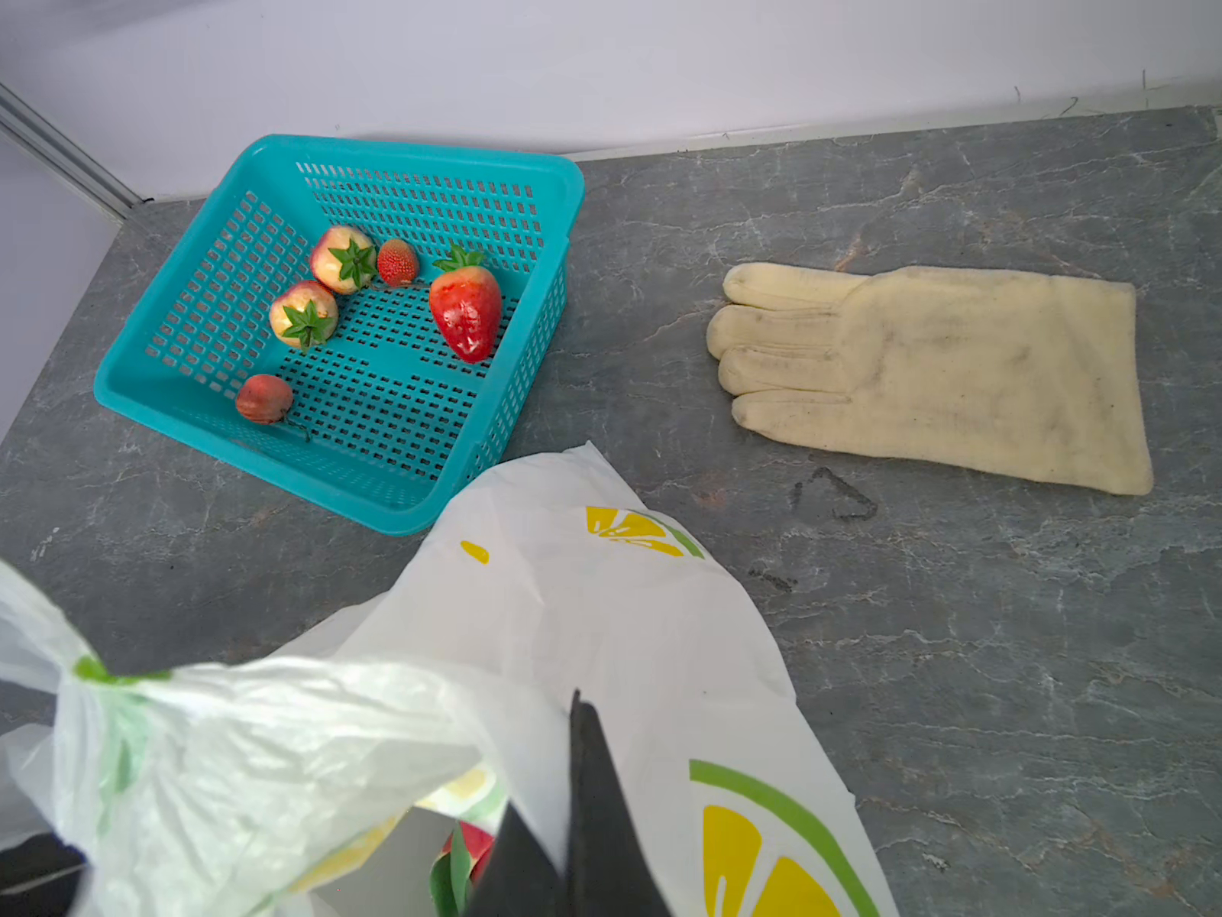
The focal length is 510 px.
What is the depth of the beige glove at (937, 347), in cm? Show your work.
Physical size ≈ 13.1 cm
Edges: (922, 460), (948, 267)
Size in pixels = √((948 − 922)² + (460 − 267)²) = 195 px
Depth = focal length × physical size ÷ size in pixels = 510 × 13.1 ÷ 195 = 34.3 cm
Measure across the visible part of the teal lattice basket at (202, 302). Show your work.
Physical size ≈ 26.3 cm
Edges: (268, 482), (423, 145)
Size in pixels = √((423 − 268)² + (482 − 145)²) = 371 px
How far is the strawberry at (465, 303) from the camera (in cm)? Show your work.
Physical size ≈ 5.7 cm
Edges: (434, 319), (498, 287)
Size in pixels = √((498 − 434)² + (319 − 287)²) = 72 px
Depth = focal length × physical size ÷ size in pixels = 510 × 5.7 ÷ 72 = 40.4 cm
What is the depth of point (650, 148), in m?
0.482
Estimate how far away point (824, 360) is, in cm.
35.4
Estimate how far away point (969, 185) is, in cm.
38.3
